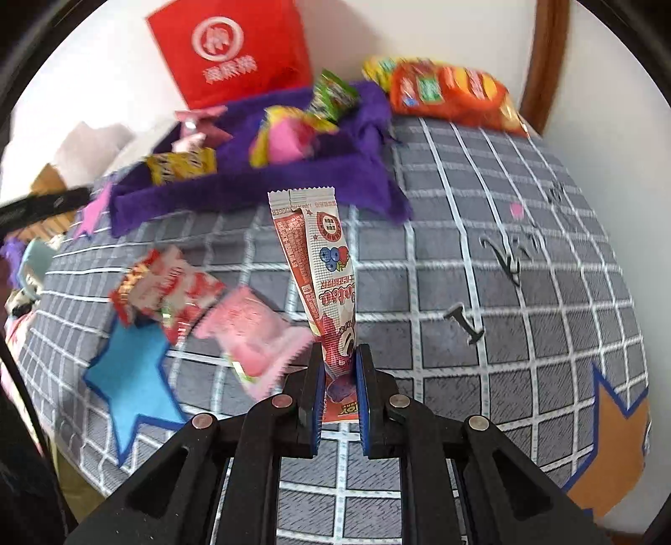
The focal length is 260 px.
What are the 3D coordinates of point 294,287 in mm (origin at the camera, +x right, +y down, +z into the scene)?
(-34, 2, 186)

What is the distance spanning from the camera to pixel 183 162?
22.3 centimetres

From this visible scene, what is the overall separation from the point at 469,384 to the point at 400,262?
3.84 inches

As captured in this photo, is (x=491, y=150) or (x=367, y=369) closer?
(x=367, y=369)

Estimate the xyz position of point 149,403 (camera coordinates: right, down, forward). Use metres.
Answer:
(-0.152, 0.094, 0.147)

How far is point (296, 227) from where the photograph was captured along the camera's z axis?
0.099m

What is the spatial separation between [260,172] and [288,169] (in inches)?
1.04

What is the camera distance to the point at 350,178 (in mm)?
194

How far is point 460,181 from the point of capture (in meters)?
0.216

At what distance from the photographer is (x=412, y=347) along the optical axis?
0.154 m

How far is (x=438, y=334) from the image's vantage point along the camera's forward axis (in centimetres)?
15.5

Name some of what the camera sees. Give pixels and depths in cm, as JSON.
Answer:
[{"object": "grey checked blanket", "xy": [482, 260], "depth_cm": 17.6}, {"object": "long berry snack stick", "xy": [320, 268], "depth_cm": 10.3}, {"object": "pink pack", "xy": [251, 340], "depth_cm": 15.4}, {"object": "red-and-white pack", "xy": [167, 289], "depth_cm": 17.6}]

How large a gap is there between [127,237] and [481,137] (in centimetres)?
47.0

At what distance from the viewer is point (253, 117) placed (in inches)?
12.42

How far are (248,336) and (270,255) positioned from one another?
72 millimetres

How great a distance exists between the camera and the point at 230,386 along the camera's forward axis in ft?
0.498

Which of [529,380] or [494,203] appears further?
[494,203]

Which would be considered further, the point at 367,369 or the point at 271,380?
the point at 271,380
